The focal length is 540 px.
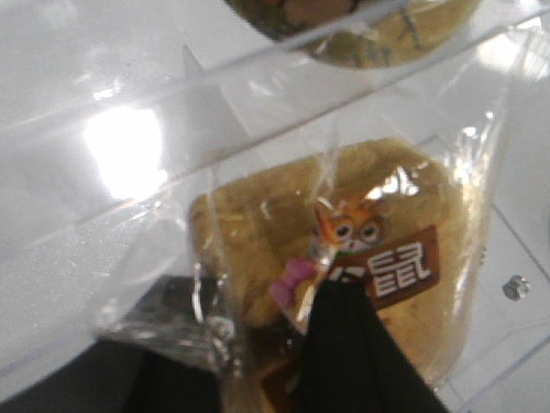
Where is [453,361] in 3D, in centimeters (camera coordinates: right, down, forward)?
(4.8, 4.2, 15.0)

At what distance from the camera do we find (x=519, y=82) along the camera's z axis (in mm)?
391

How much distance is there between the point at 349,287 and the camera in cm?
11.2

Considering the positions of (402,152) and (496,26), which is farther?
(496,26)

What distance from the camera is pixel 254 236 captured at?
109mm

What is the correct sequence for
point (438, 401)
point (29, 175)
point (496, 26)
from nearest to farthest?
1. point (438, 401)
2. point (29, 175)
3. point (496, 26)

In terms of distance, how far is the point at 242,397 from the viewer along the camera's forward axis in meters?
0.10

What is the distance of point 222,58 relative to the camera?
13.10 inches

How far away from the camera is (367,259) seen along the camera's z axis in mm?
117

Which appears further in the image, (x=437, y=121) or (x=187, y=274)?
(x=437, y=121)

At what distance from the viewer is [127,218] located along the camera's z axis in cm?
27.9

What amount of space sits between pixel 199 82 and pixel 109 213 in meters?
0.10

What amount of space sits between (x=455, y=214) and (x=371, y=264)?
0.03 m

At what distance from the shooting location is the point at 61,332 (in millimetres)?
251

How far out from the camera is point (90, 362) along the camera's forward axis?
0.282 ft

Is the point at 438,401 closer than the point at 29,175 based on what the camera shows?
Yes

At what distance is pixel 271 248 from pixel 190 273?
17mm

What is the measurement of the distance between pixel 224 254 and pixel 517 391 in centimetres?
25.7

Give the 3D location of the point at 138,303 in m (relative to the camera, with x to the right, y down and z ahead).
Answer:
(-0.027, 0.019, 0.106)

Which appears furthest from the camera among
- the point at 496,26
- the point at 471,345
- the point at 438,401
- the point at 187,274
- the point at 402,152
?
the point at 496,26

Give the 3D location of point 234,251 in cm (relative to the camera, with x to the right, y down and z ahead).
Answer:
(-0.8, 0.9, 10.6)

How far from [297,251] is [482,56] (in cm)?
33.6
